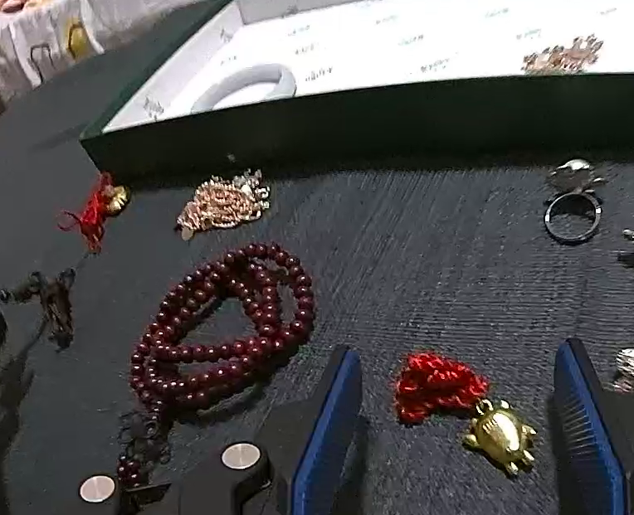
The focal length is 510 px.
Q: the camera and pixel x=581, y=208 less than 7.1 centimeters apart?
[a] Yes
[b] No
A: [b] No
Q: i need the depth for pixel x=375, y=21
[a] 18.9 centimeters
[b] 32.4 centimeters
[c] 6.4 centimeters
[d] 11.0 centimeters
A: [b] 32.4 centimeters
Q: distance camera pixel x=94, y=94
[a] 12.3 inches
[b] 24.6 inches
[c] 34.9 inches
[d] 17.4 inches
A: [d] 17.4 inches
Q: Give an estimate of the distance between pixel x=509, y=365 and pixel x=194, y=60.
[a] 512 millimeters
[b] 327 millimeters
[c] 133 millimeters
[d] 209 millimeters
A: [b] 327 millimeters
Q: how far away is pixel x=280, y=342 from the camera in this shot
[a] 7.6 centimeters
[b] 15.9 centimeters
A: [b] 15.9 centimeters
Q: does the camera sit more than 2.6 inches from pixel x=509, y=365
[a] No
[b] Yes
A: [b] Yes
